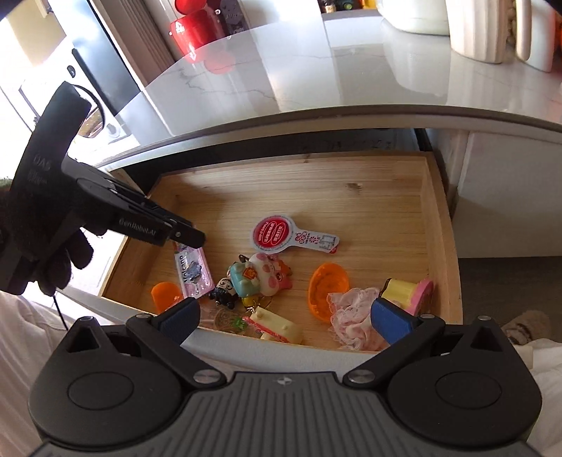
**Nearer to camera: the marble tabletop at 316,63, or pixel 73,208?**
Pixel 73,208 is nearer the lens.

**Is it more than 130 mm from the camera to the yellow-pink spool at 407,291? True or false?**
true

**i need the depth for the orange cap at 328,285**
Its depth is about 255 mm.

**Which has the larger distance to the camera, the red pot at 197,26 or the pink sachet at 193,270?**
I think the red pot.

**which is nearer, the red round tag at 277,230 or the wooden drawer at 438,218**
the wooden drawer

**Depth-wise, which is further back, pixel 416,394 or pixel 197,103?**
It would be pixel 197,103.

**Range to pixel 259,320?**
About 249 mm from the camera.

**Which lies at the greater depth: pixel 455,171 or pixel 101,163?**
The farther one is pixel 101,163.

